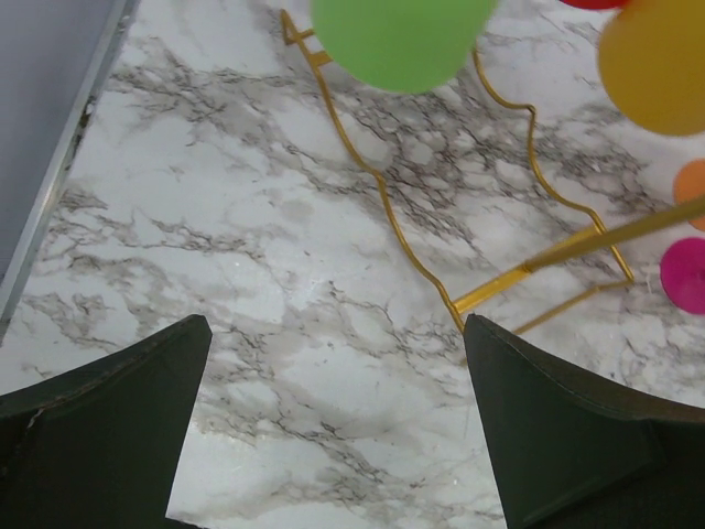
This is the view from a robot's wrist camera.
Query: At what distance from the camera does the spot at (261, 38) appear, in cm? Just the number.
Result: 40.6
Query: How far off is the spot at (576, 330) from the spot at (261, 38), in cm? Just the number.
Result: 40.0
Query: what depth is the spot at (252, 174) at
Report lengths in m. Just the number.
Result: 0.388
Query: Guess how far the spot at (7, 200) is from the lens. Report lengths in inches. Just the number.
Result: 14.6
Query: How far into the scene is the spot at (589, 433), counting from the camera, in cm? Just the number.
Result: 7.1
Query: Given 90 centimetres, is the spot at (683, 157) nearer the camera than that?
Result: yes
